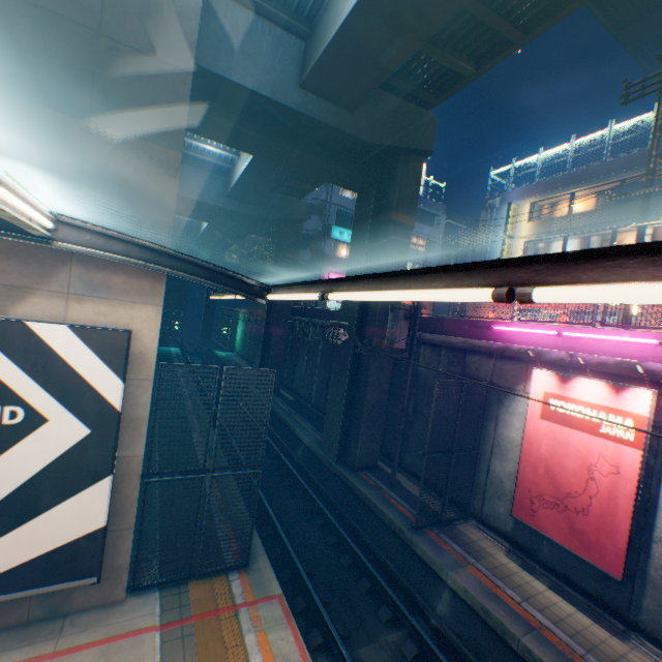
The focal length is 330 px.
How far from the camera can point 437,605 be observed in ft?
29.2

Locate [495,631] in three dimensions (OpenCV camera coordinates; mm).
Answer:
(3845, 7004, 7715)

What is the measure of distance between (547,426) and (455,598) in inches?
203

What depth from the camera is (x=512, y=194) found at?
26656 millimetres

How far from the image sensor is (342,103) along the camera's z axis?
11.7m

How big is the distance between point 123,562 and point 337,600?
5.59 m

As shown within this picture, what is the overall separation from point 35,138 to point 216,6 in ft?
25.7

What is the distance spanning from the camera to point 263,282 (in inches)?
1458

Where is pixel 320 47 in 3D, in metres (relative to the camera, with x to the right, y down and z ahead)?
(-0.32, -8.42, 9.81)

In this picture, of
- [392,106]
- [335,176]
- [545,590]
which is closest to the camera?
[545,590]

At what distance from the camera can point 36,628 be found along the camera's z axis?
5914mm

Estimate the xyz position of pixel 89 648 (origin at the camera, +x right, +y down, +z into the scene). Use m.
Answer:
(-4.17, 5.47, 5.71)

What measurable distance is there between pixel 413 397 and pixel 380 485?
395 cm

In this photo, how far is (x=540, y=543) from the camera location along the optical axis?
956 centimetres

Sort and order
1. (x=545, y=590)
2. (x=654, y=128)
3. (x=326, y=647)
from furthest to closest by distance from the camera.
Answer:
(x=654, y=128) → (x=545, y=590) → (x=326, y=647)

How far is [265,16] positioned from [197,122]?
3.83 m

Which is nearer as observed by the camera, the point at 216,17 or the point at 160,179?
the point at 160,179

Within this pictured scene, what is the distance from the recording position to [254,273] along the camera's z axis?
40781 millimetres

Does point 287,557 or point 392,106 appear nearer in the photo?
point 287,557

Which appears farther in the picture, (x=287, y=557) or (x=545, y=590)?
(x=287, y=557)

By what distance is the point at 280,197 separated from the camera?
82.0 feet

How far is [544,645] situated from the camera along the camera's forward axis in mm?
7059

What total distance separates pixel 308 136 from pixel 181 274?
991 centimetres
